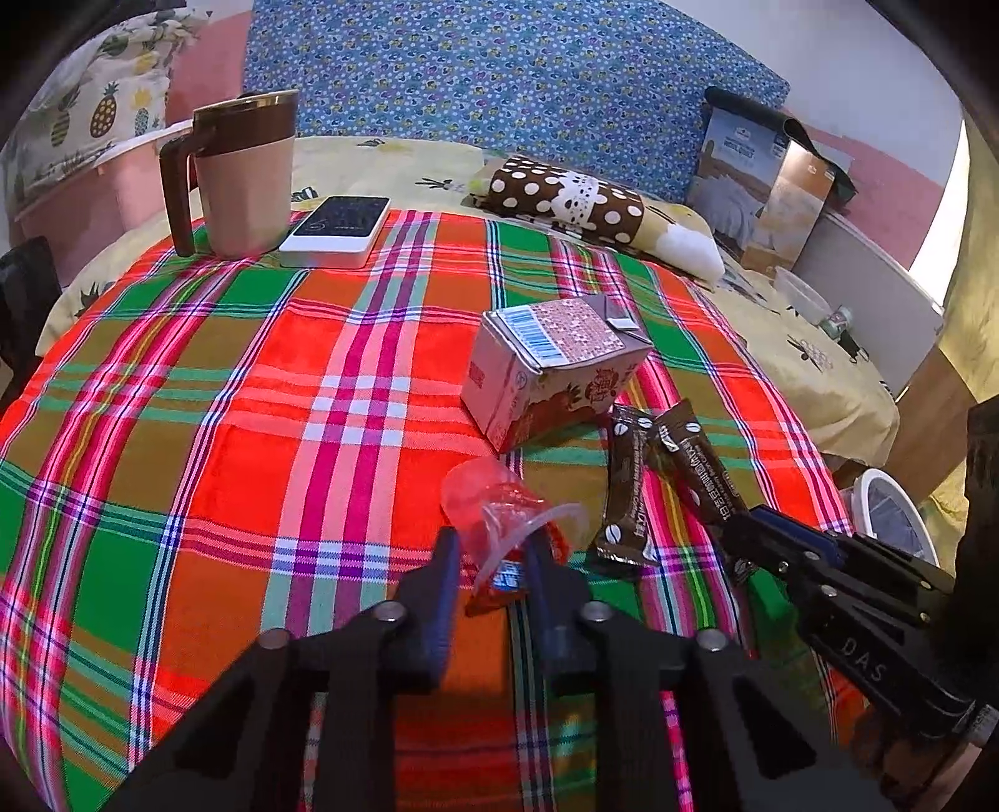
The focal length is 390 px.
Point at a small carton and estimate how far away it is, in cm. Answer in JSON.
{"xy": [549, 365], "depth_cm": 13.0}
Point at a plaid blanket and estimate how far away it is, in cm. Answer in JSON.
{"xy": [226, 458], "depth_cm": 12.9}
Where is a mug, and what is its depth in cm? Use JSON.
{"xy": [241, 204], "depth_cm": 19.7}
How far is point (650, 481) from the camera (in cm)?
17.6
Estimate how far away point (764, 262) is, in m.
0.944
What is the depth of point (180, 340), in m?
0.160
